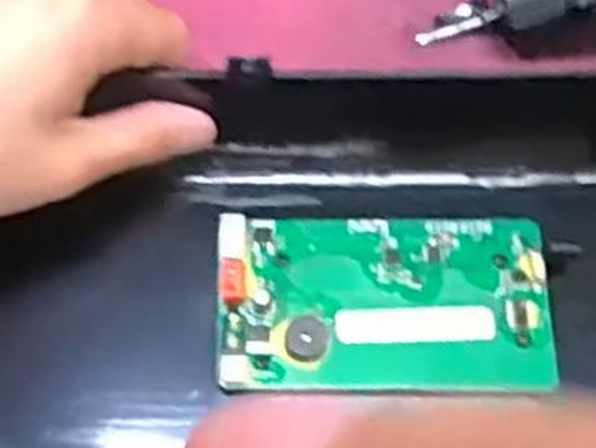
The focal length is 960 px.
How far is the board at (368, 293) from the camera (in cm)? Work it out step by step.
Edge pixels: (218, 305), (551, 305)
Actual span ≈ 10.9 cm
Span in the image = 551 - 218 = 333 px
Distance = focal length * actual span / span in the image = 960 * 10.9 / 333 = 31.4 cm
